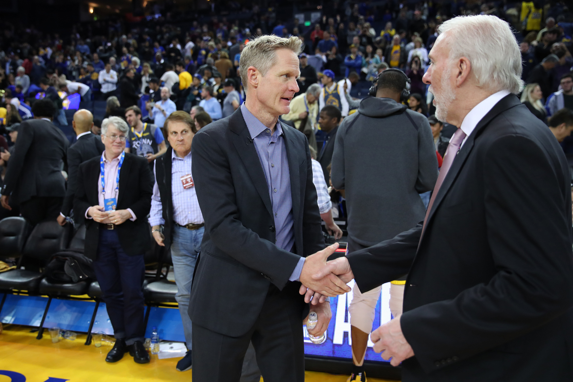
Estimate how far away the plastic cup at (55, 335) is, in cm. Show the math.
Endpoints: (54, 326), (54, 343)
Physical size ≈ 14.7 cm
Size in the image = 343 - 326 = 17 px
Focal length ≈ 470 px
Depth = focal length · physical size / size in the image = 470 · 14.7 / 17 = 406.4 cm
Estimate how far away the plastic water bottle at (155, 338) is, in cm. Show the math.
Endpoints: (154, 326), (154, 354)
Physical size ≈ 23.4 cm
Size in the image = 354 - 326 = 28 px
Depth = focal length · physical size / size in the image = 470 · 23.4 / 28 = 392.8 cm
